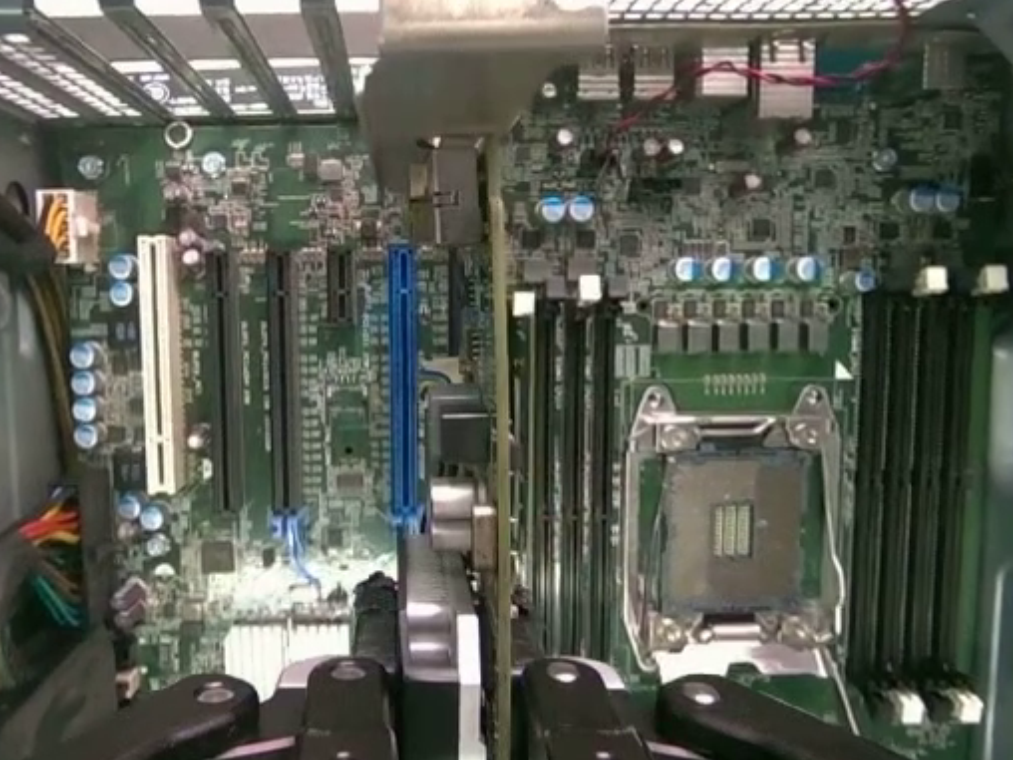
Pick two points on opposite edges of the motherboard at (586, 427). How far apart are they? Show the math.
Actual size ≈ 30.7 cm
Endpoints: (78, 442), (971, 417)
Size in the image = √((971 − 78)² + (442 − 417)²) = 893 px
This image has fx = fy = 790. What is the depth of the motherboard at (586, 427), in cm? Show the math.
Depth = focal length × actual size / size in the image = 790 × 30.7 / 893 = 27.2 cm
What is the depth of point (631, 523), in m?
0.28
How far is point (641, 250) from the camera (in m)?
0.27
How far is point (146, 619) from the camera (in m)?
0.28
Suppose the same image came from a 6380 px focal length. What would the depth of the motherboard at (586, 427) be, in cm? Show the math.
Depth = focal length × actual size / size in the image = 6380 × 30.7 / 893 = 219.3 cm
